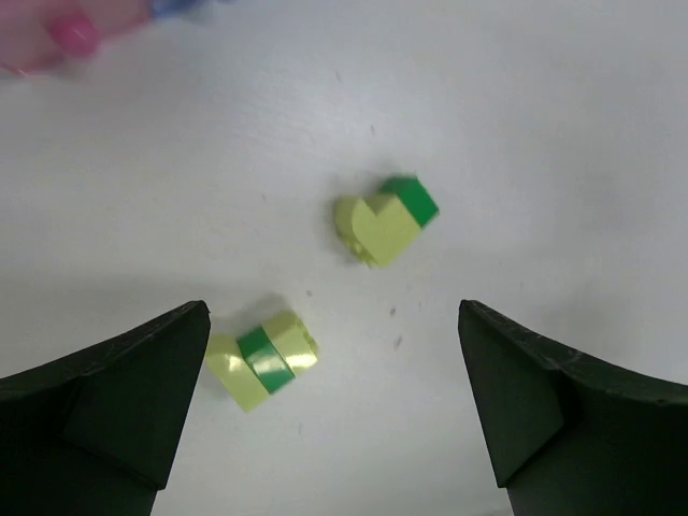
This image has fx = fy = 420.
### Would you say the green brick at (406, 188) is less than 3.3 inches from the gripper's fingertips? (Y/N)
N

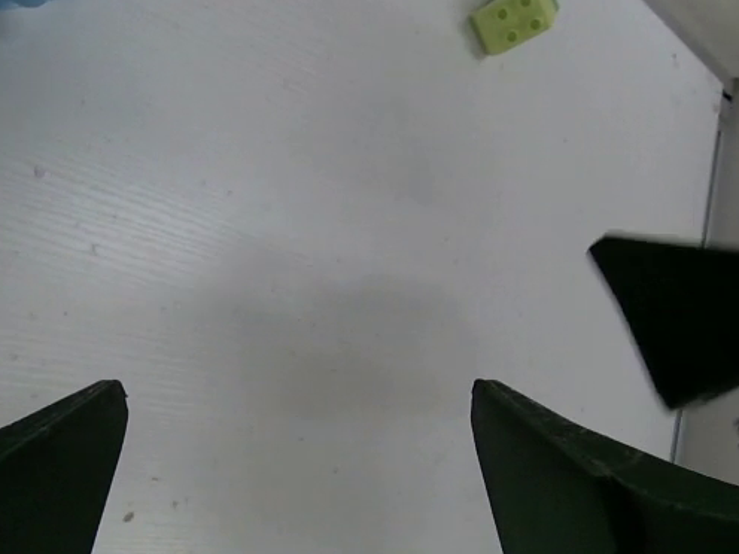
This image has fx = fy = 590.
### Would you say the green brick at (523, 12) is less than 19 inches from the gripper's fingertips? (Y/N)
Y

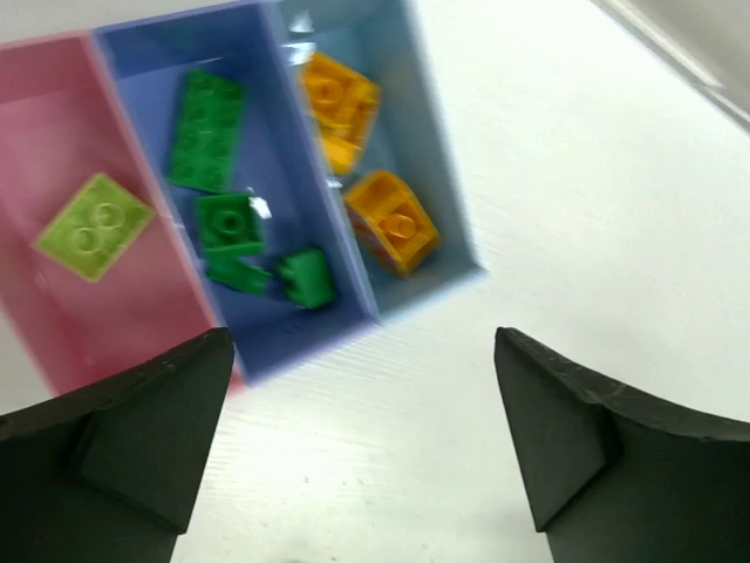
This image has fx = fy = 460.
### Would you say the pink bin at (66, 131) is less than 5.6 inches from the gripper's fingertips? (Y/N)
N

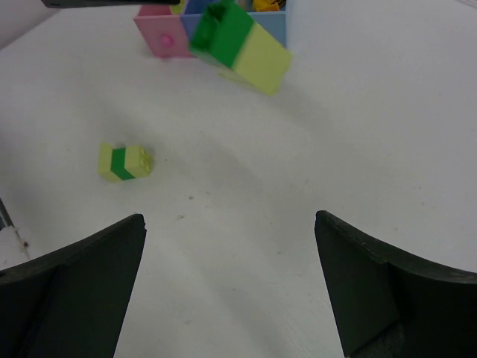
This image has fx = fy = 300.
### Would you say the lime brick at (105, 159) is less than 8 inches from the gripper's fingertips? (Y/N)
N

